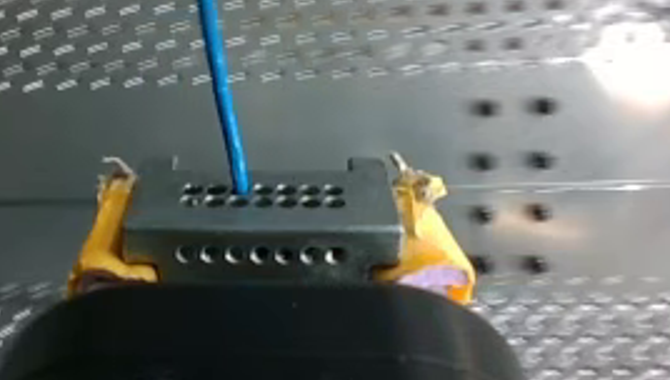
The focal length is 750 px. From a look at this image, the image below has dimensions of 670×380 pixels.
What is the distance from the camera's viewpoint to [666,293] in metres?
0.47

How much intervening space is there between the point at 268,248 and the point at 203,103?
347mm

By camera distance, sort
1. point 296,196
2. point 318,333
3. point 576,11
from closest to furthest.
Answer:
point 318,333, point 296,196, point 576,11

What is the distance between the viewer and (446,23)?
43.8cm

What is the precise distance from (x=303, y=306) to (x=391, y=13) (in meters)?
0.37

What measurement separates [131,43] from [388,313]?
39.3cm

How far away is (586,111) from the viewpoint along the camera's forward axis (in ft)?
1.47

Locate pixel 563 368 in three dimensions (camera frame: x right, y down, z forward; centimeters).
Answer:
(13.9, 10.9, 48.2)

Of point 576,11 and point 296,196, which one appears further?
point 576,11

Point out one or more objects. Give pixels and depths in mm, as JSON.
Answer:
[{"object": "dark grey rectangular connector", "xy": [266, 226], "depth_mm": 116}]

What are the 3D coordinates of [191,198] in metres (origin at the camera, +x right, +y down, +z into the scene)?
(-0.023, 0.001, 0.121)

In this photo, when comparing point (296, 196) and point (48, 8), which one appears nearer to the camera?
point (296, 196)

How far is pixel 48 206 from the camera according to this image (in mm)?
464

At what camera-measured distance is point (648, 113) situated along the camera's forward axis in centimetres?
44.7

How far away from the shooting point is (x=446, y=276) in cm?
12.0

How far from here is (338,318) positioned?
8.4 centimetres

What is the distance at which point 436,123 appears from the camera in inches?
17.74

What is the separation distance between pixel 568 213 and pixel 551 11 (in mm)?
118
